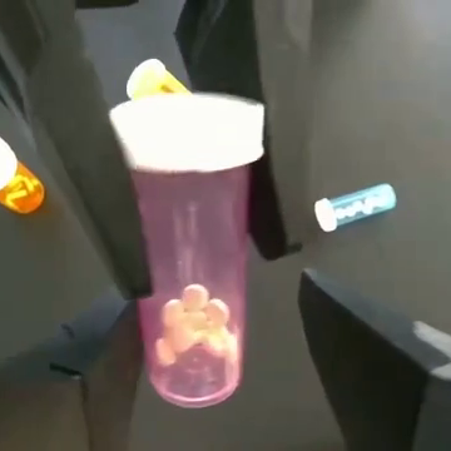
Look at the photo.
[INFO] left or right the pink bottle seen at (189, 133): left
